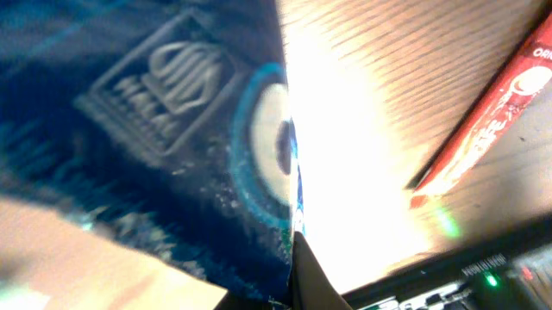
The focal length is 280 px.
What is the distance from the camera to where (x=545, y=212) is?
292 mm

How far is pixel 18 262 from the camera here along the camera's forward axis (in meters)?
0.191

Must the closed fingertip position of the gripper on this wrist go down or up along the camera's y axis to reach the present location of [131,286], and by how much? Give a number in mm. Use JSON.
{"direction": "down", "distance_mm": 79}

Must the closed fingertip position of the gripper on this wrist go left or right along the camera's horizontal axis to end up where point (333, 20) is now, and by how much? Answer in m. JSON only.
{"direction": "right", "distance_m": 0.027}

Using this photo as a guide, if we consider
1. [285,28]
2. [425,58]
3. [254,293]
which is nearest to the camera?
[254,293]

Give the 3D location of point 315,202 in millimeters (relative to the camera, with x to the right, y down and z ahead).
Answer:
(31, 37, 209)

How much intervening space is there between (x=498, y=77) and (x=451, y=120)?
33mm

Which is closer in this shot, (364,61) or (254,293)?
(254,293)

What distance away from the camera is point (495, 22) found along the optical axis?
0.457 ft

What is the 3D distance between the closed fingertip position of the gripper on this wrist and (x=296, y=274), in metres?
0.029

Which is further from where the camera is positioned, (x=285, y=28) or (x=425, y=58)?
(x=425, y=58)

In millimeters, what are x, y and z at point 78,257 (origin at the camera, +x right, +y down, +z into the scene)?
(-141, 75, 200)

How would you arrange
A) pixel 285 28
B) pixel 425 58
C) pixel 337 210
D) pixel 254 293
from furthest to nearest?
1. pixel 337 210
2. pixel 425 58
3. pixel 285 28
4. pixel 254 293

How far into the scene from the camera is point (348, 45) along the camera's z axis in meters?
0.133

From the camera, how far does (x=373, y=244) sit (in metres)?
0.270

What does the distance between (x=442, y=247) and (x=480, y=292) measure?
6.5 centimetres

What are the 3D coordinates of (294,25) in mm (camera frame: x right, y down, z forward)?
(9, -57, 123)

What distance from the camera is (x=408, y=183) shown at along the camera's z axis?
0.216 meters

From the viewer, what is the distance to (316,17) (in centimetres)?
12.2

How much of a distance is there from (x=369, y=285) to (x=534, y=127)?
234 mm

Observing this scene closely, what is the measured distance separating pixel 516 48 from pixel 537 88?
2.8 cm

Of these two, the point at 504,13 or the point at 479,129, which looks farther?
the point at 479,129

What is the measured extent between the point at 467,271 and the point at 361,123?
0.268 meters

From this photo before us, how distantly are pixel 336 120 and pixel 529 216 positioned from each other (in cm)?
28.1

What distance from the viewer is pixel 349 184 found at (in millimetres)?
202

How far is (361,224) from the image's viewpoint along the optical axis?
0.241m

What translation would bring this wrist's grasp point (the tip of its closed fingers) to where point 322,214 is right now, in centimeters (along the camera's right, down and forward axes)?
(3.9, 1.3, 12.6)
